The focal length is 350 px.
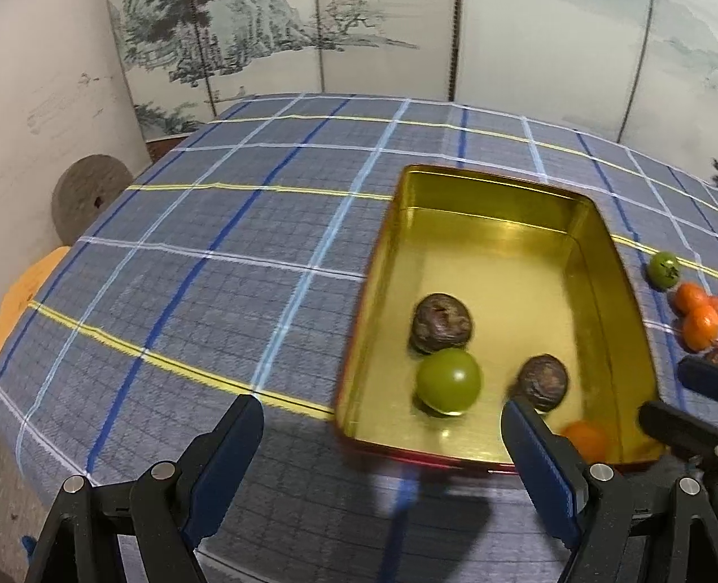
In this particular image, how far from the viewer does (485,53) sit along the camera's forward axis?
681 millimetres

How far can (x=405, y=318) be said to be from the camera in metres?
0.236

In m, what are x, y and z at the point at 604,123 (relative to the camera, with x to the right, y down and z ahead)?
(0.657, -0.471, 0.688)

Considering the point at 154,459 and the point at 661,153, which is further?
the point at 661,153

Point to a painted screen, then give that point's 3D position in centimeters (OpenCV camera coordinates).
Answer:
[380,7], at (4.4, -80.2, 73.4)

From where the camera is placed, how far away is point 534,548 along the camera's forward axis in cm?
13.0

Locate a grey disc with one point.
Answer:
[88, 192]

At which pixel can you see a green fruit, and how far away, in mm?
(449, 381), 169 mm

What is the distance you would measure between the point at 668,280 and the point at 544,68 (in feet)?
2.394

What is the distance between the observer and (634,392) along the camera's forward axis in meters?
0.156

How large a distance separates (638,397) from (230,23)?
56.37 inches

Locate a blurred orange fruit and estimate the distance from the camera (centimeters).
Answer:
(585, 438), 14.8 centimeters

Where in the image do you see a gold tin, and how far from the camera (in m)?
[493,178], 0.275 m

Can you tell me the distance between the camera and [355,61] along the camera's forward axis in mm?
911

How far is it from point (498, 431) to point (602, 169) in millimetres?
432

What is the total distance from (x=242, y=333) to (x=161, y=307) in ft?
0.282

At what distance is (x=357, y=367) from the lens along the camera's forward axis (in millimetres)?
188

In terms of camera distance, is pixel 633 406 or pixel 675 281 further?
pixel 675 281

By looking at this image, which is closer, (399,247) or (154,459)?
(154,459)

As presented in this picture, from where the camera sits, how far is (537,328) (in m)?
0.223

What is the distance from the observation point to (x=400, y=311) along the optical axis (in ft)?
0.786

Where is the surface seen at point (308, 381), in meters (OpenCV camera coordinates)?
(-0.032, 0.056, 0.209)
